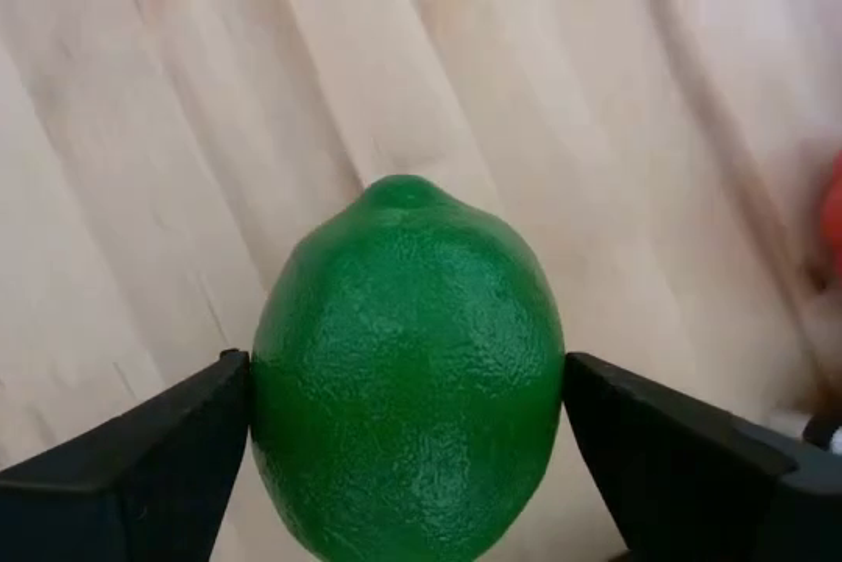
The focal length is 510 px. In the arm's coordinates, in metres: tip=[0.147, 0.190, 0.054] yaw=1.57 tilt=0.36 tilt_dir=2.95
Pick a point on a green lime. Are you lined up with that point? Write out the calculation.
Green lime: at (407, 375)
Going straight down, the gripper lands at: (416, 370)
Gap right in the picture ≈ -0.005 m
Gap up in the picture ≈ 0.003 m
Picture right, in the arm's axes = (cos(yaw), sin(yaw)) = (cos(1.57), sin(1.57)) = (0.001, 1.000)
Picture up, in the arm's axes = (-sin(yaw), cos(yaw)) = (-1.000, 0.001)
Move = gap right × picture right + gap up × picture up = -0.005 × (0.001, 1.000) + 0.003 × (-1.000, 0.001) = (-0.003, -0.005) m
New position = tip + move = (0.147, 0.190) + (-0.003, -0.005) = (0.144, 0.185) m
Distance to move = √((-0.003)² + (-0.005)²) = 0.006 m
Lined up (within 0.02 m)? 0.006 < 0.02, so yes
